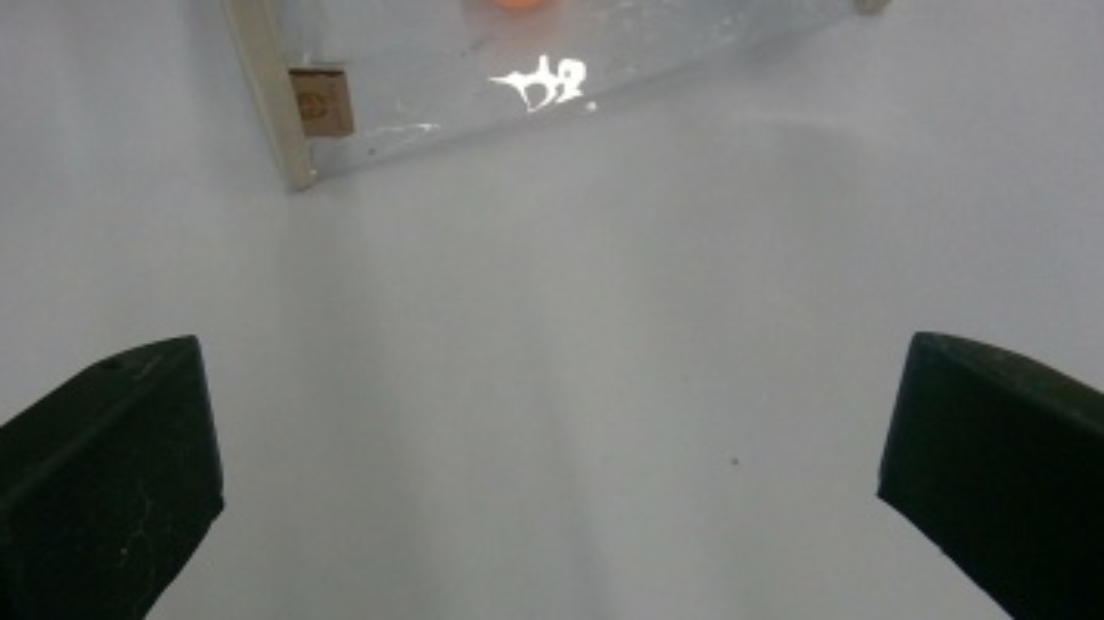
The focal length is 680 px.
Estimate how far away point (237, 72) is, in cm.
27.3
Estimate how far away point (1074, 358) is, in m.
0.244
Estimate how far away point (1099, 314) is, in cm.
24.7
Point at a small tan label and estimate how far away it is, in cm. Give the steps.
Pixel: (317, 85)
Opposite edges: (299, 102), (348, 102)
Apparent size = 348 - 299 = 49 px
Actual size ≈ 1.6 cm
Depth = focal length · actual size / apparent size = 680 · 1.6 / 49 = 22.2 cm
